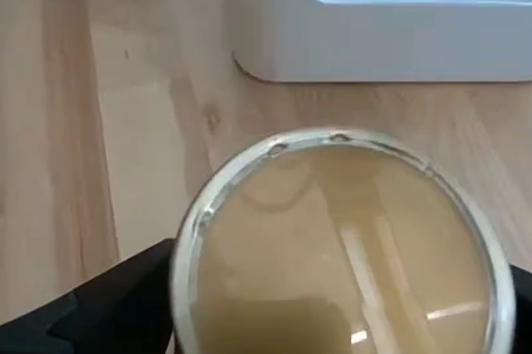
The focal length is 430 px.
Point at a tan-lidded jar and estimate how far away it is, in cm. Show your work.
Location: (345, 273)
Edge pixels: (171, 271), (510, 271)
Size in pixels = 510 − 171 = 339 px
Physical size ≈ 6.0 cm
Distance = focal length × physical size ÷ size in pixels = 430 × 6.0 ÷ 339 = 7.6 cm
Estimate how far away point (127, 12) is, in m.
0.238
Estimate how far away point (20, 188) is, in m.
0.191
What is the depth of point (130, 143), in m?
0.203
